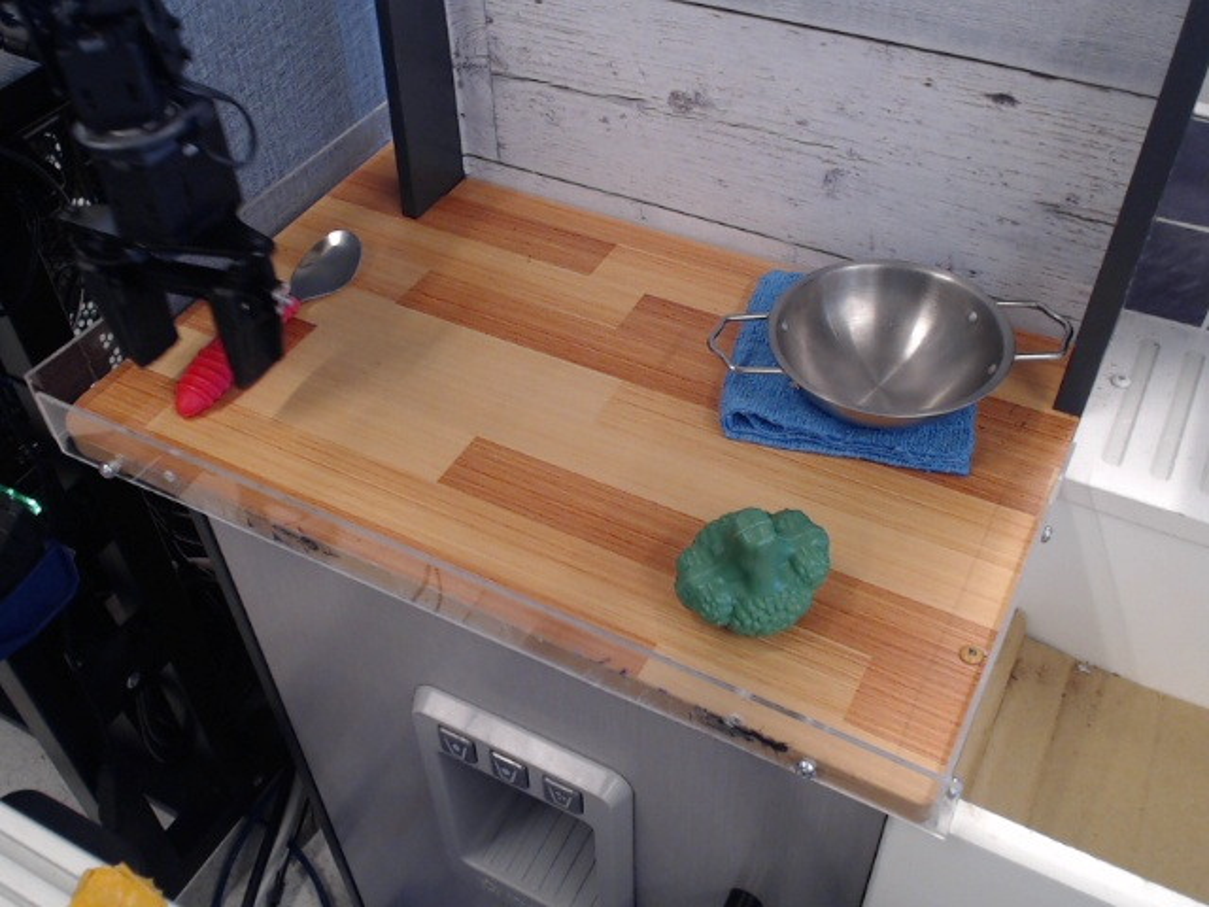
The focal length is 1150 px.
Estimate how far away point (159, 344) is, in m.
0.515
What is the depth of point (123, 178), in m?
0.441
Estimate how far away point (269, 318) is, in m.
0.486
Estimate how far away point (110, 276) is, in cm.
48.0
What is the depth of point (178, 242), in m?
0.454
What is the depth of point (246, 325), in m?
0.462
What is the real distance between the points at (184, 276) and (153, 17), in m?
0.104
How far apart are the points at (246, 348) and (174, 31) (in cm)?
12.3
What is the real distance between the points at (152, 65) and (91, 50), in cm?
2.2
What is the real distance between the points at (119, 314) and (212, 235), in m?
0.066
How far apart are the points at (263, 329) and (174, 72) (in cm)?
10.8
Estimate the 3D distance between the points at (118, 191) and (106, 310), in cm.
6.4
